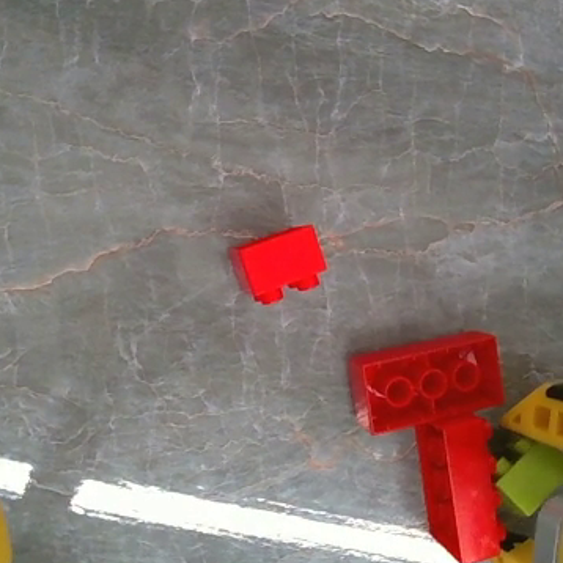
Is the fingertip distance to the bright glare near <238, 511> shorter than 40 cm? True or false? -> true
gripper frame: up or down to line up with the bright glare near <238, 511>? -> down
